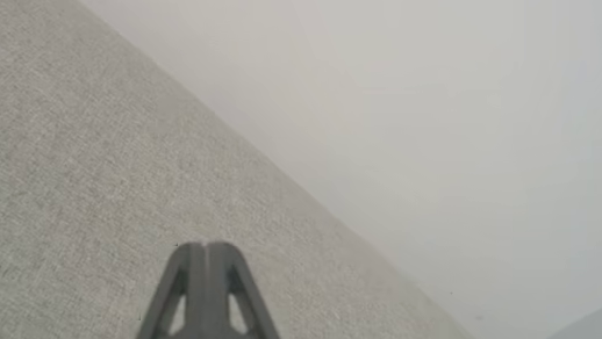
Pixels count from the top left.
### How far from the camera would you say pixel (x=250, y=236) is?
I'd say 34.2cm.

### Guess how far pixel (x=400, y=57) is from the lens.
Roughly 64.7cm.

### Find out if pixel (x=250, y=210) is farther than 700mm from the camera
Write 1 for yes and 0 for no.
0

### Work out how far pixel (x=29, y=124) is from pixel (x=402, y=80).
Close to 47.3cm.

